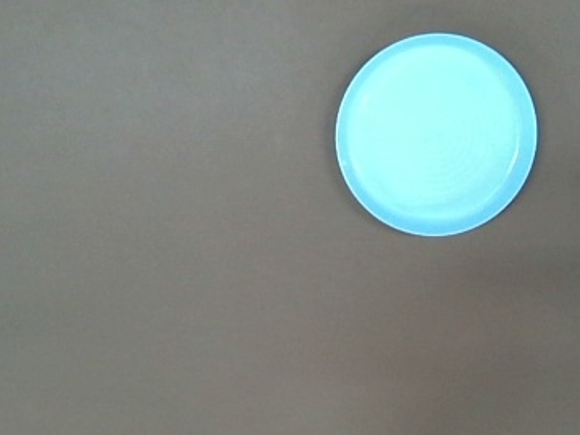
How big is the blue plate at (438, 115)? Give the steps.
True size: about 18.4 cm
Opposite edges: (437, 34), (437, 235)
Size in the image = 235 - 34 = 201 px
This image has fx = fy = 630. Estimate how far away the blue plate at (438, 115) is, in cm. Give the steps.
Distance = focal length * true size / size in the image = 630 * 18.4 / 201 = 57.7 cm
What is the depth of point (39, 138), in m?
0.614
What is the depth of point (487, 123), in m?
0.583
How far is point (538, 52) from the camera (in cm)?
57.5
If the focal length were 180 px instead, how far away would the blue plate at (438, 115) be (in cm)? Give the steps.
Distance = focal length * true size / size in the image = 180 * 18.4 / 201 = 16.5 cm
